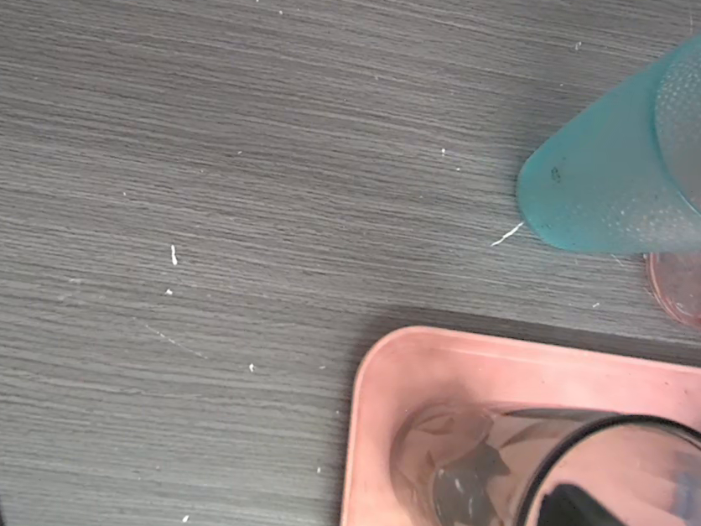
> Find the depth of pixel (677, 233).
0.25 m
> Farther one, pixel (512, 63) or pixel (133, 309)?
pixel (512, 63)
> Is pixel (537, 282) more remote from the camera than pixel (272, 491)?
yep
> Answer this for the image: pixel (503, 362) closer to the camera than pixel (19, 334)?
nope
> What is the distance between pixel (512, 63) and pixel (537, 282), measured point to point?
0.12 m
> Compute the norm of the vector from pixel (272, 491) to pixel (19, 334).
0.15 m
